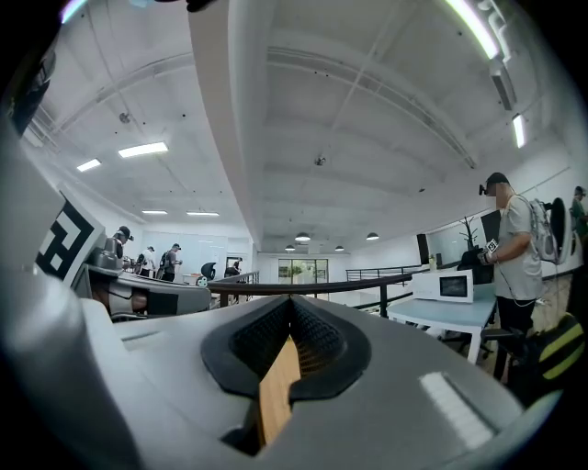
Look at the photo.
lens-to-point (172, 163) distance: 9.5 ft
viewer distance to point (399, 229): 16.9 ft
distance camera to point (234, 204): 17.5 ft
